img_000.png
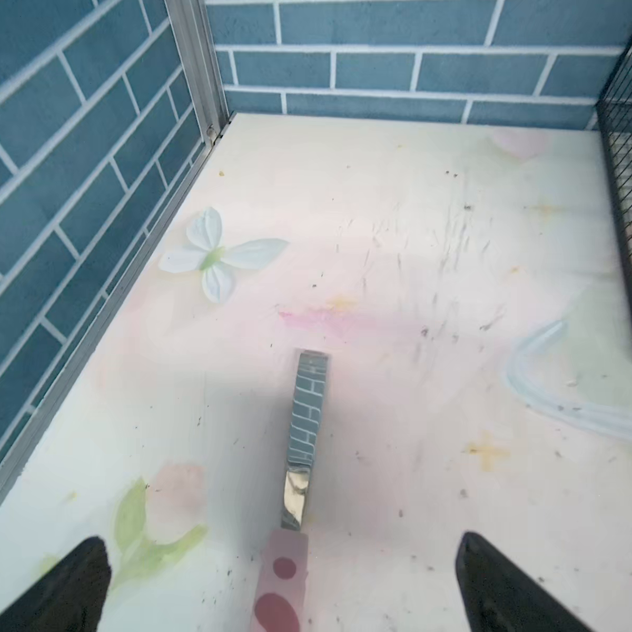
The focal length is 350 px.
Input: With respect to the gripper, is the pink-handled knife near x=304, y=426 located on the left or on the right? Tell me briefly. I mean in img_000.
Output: Should be right.
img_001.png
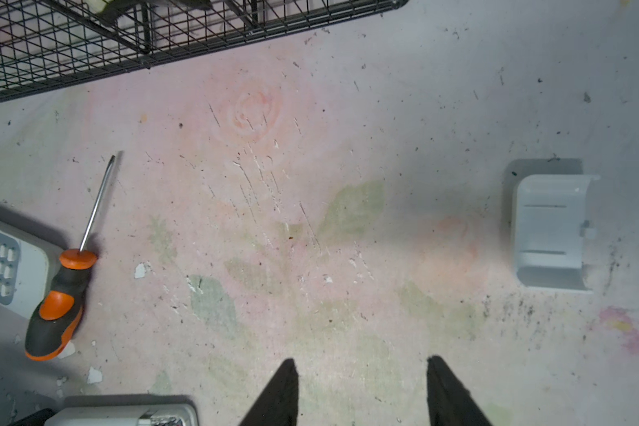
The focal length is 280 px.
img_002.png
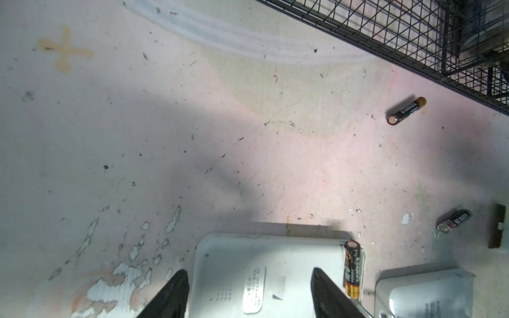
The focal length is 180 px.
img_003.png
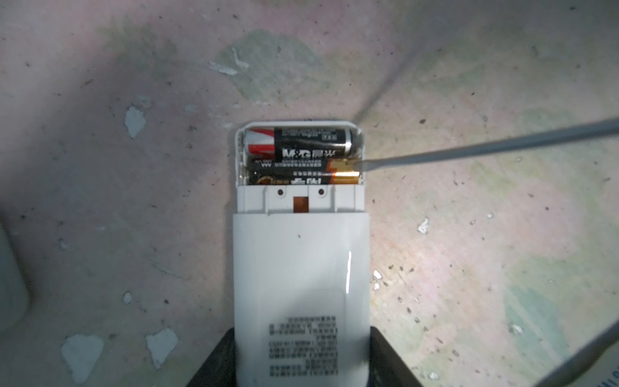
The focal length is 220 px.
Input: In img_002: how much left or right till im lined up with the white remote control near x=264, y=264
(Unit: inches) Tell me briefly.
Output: 0.5 inches to the right.
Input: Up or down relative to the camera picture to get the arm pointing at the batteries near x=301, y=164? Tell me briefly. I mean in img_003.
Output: Up, in the camera frame.
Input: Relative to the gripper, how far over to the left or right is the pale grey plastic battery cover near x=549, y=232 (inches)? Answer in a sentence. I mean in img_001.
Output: That's 4.0 inches to the right.
